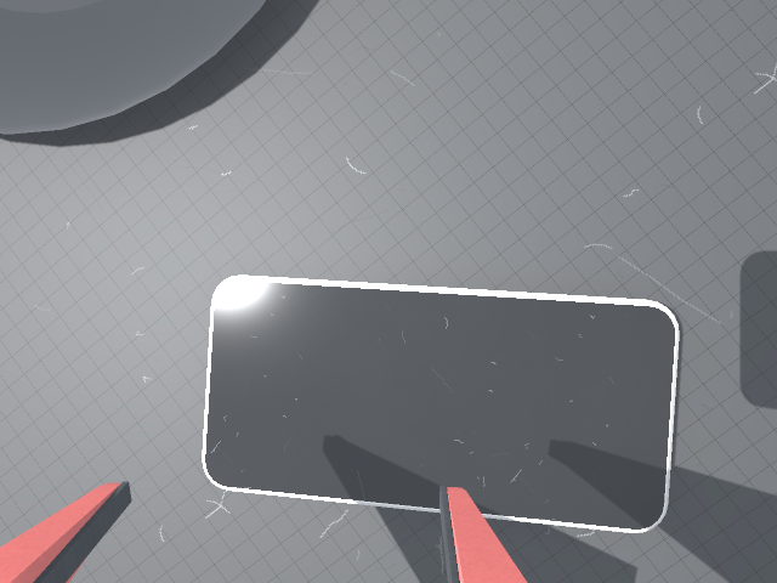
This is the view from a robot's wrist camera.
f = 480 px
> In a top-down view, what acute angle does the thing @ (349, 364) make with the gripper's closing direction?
3°
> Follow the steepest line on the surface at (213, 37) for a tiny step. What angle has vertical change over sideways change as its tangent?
12°
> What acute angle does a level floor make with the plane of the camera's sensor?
6°
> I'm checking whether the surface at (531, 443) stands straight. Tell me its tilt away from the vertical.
90°
